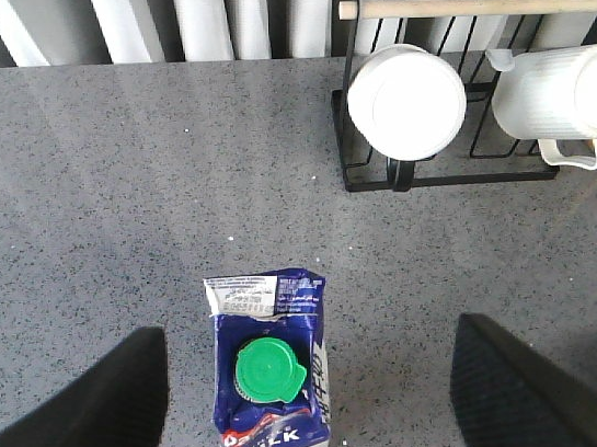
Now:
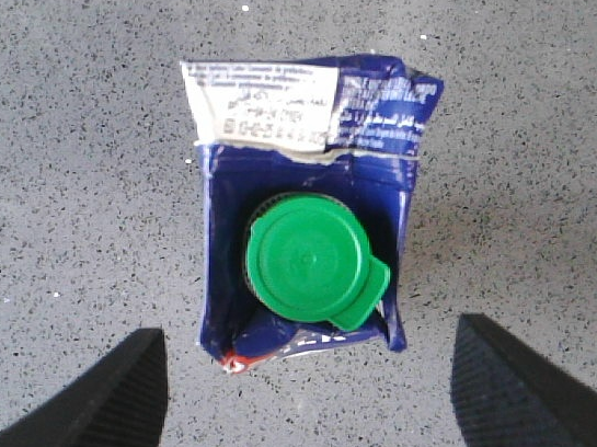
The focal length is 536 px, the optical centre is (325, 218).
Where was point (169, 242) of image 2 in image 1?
[179, 405]
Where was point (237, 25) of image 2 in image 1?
[225, 250]
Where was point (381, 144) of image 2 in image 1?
[300, 309]
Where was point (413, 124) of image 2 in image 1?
[312, 298]
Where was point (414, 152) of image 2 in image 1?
[314, 311]
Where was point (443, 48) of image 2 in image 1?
[365, 254]
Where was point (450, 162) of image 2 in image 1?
[378, 330]
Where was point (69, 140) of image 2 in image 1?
[108, 337]
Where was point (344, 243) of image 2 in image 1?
[283, 358]
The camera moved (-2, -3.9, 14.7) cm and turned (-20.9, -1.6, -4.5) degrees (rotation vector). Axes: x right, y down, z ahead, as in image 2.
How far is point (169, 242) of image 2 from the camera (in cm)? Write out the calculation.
Same point in image 1: (179, 405)
Lens distortion: small
Corrected for the turn = (179, 405) rotated by (20.9, 1.6, 4.5) degrees = (196, 191)
Shift in y = 191 - 242 = -51 px
Pixels from centre = 191 - 218 = -27 px
Depth = (focal length · move down - pixels from centre · move ahead) / shift = (536 · (-3.9) - (-27) · 14.7) / (-51) = (-2090.4 - (-396.9)) / (-51) = -1693.5 / (-51) = 33.2 cm
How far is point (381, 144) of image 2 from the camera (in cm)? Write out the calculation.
Same point in image 1: (300, 309)
Lens distortion: small
Corrected for the turn = (300, 309) rotated by (20.9, 1.6, 4.5) degrees = (316, 110)
Shift in x = 316 - 381 = -65 px
Pixels from centre = 316 - 325 = -9 px
Depth = (focal length · move right - pixels from centre · move ahead) / shift = (536 · (-2) - (-9) · 14.7) / (-65) = (-1072 - (-132.3)) / (-65) = -939.7 / (-65) = 14.5 cm
